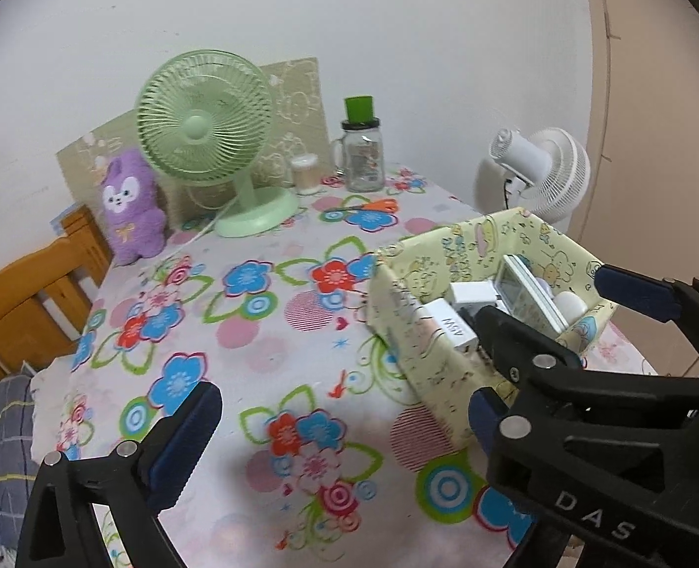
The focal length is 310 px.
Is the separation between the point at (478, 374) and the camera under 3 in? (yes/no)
No.

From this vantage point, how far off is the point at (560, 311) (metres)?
Approx. 0.236 m.

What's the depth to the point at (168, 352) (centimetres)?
Approx. 31.4 cm.

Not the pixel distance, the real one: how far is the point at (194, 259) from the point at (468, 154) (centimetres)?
Approx. 74.3 cm.

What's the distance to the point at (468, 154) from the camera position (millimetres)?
Approx. 763 mm.

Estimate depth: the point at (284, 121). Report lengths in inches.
Approx. 22.2 in.

